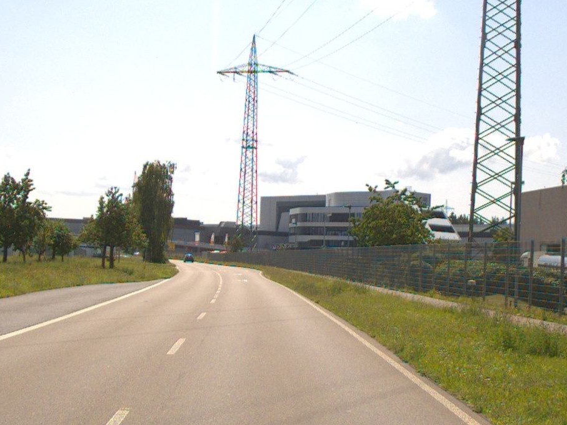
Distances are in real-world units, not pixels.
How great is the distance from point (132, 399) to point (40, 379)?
206 centimetres

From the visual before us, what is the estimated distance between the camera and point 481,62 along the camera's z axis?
6407 cm

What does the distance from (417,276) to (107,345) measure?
1156 inches

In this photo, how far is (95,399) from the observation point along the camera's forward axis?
10.6 meters

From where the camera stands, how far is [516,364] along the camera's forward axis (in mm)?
14004

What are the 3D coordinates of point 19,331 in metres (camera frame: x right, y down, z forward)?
(-5.11, 2.20, 19.42)

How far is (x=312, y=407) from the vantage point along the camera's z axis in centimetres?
1031

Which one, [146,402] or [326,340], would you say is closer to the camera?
[146,402]

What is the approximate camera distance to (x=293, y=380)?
12.5 m

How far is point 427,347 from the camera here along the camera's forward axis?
1595 centimetres

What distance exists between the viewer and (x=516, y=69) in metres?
66.0

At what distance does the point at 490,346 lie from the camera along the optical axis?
17.2m

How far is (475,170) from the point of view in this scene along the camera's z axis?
63.8 meters

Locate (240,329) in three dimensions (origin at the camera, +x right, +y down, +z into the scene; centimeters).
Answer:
(-87, 231, 2071)

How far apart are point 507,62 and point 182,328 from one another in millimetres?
49364

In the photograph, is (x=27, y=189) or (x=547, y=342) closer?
(x=547, y=342)

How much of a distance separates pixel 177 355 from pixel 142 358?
29.4 inches

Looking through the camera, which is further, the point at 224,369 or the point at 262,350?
the point at 262,350

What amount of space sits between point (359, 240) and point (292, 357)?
5177cm

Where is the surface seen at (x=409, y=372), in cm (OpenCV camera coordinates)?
(170, 206, 1362)

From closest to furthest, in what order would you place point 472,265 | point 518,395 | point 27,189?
point 518,395 → point 472,265 → point 27,189

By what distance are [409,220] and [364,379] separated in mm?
49462

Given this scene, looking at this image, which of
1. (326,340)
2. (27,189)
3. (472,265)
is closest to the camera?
(326,340)
